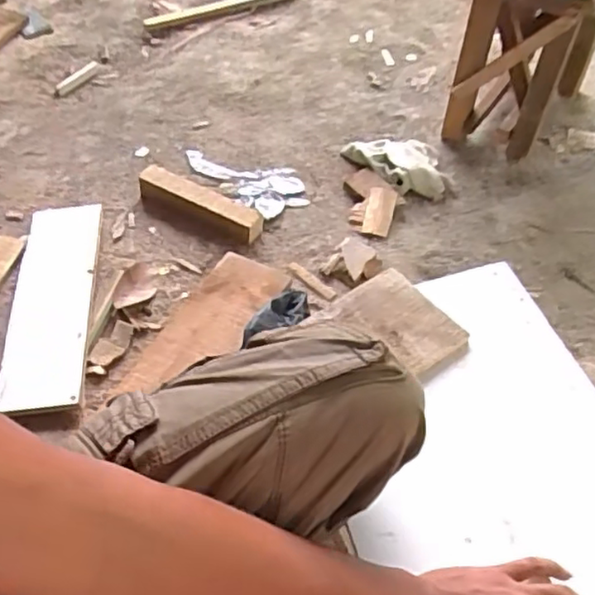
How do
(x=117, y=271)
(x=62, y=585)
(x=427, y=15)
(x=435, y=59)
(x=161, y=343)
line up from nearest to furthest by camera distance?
1. (x=62, y=585)
2. (x=161, y=343)
3. (x=117, y=271)
4. (x=435, y=59)
5. (x=427, y=15)

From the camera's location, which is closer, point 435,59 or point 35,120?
point 35,120

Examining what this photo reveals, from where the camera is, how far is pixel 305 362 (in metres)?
0.431

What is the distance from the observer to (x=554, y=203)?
1215 millimetres

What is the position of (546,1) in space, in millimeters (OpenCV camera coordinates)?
(402, -476, 1110)

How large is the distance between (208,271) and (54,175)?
0.376 meters

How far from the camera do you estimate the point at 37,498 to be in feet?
0.859

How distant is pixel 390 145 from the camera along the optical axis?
1.256 metres

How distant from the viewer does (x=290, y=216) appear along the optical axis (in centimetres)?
117.5

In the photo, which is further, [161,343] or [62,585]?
[161,343]

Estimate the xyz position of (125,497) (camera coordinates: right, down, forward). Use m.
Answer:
(-0.082, 0.096, 0.299)

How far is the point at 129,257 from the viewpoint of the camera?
1091 mm

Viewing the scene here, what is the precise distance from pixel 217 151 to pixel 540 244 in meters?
0.630

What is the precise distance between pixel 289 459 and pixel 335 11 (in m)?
1.532

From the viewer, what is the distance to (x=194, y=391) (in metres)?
0.430

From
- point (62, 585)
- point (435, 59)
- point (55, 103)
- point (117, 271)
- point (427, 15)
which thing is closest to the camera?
point (62, 585)

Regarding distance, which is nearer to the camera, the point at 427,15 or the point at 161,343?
the point at 161,343

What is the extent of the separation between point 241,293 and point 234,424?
2.070ft

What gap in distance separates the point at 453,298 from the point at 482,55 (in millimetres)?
657

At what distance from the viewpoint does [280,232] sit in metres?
1.151

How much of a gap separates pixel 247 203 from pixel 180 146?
0.781ft

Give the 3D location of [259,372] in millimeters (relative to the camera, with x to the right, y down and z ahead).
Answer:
(-26, 51, 427)

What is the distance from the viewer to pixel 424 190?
4.026 feet
